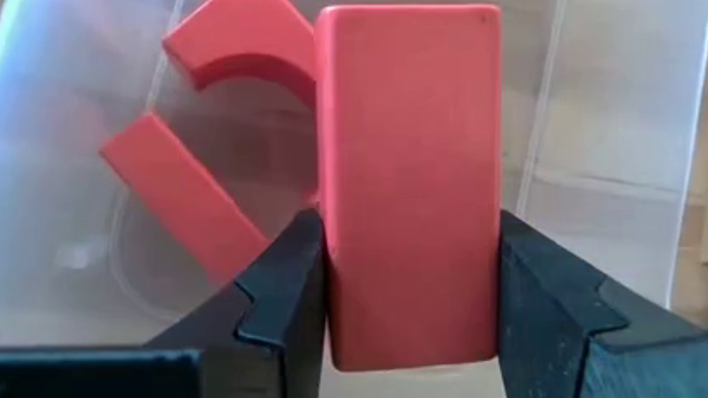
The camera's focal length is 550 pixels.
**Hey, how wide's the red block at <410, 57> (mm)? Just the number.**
30

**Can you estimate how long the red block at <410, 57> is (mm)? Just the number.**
59

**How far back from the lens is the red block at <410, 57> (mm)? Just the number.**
88

